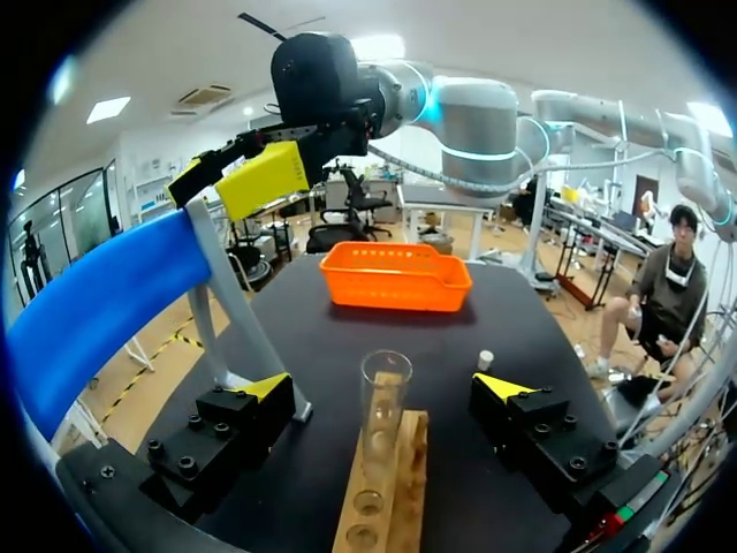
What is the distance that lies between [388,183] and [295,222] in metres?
1.771

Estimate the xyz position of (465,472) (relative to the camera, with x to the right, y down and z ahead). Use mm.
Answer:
(96, 208, 204)

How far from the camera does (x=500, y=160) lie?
0.242 metres

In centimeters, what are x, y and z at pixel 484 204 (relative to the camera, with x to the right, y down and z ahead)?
(13.9, -11.2, 29.4)

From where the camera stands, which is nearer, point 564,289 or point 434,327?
point 434,327

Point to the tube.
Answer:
(382, 406)

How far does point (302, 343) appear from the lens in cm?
39.9

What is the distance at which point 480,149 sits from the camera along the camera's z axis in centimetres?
23.7

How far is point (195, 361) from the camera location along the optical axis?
125.0 cm

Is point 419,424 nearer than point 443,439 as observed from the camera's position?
Yes

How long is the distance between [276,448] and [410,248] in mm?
478

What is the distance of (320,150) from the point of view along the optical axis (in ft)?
0.375

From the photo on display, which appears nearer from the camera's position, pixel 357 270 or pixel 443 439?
pixel 443 439

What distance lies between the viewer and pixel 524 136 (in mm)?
299

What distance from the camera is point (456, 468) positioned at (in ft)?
0.694

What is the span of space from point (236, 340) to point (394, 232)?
3.212 metres

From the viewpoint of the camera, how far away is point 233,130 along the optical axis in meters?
4.164

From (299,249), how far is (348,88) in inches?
115.96
